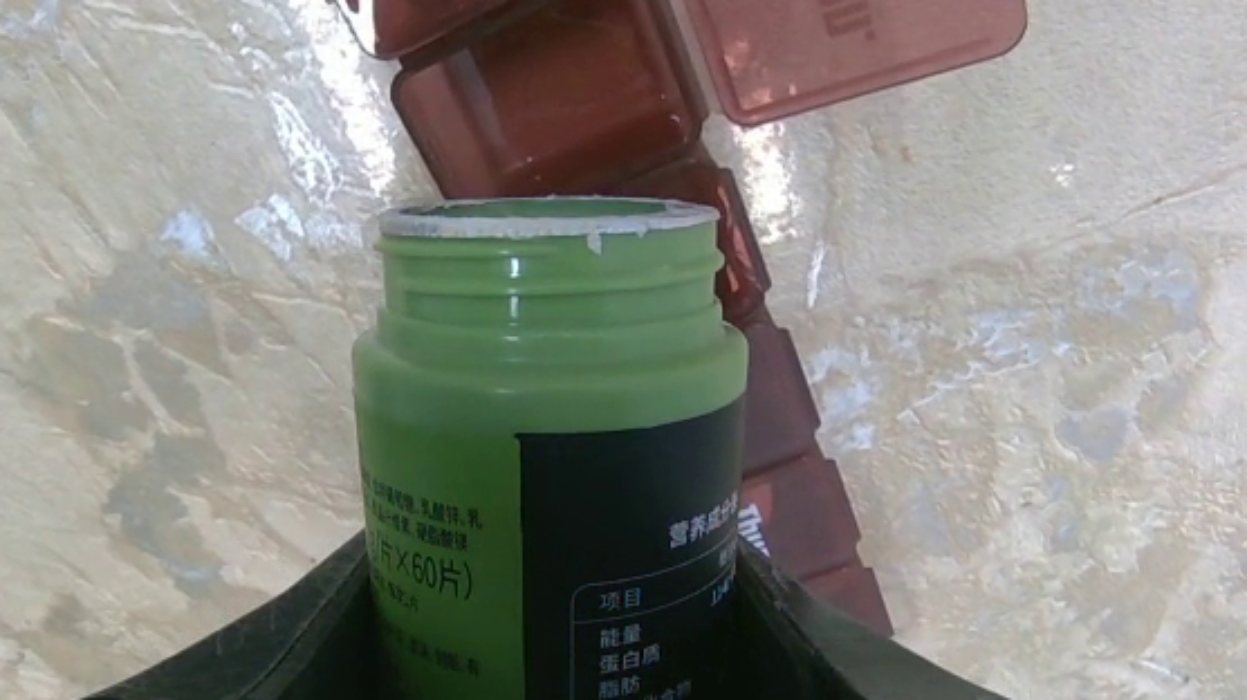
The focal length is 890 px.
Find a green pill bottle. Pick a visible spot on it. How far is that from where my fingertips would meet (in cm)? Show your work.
Where the fingertips would meet: at (556, 544), depth ≈ 14.9 cm
Green pill bottle: at (550, 373), depth ≈ 9.0 cm
Ahead = object depth − fingertip depth = 9.0 − 14.9 = -5.9 cm
Right of the fingertips ≈ 0.0 cm
Down from the fingertips ≈ -2.4 cm
Total distance = √(ahead² + right² + down²) = √((-5.9)² + 0.0² + (-2.4)²) = 6.4 cm
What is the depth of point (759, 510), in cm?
16.1
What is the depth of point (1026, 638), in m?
0.214
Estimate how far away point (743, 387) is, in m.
0.104
